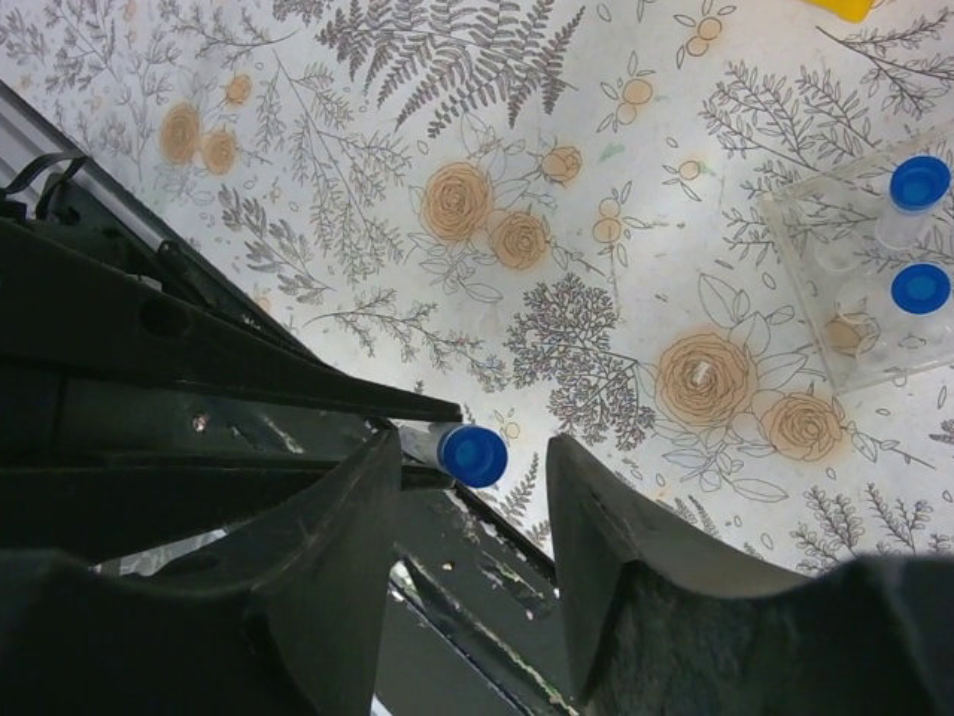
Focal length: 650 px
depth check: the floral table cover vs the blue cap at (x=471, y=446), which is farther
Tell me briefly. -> The floral table cover sits farther back.
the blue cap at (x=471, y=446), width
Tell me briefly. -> It measures about 15 mm.
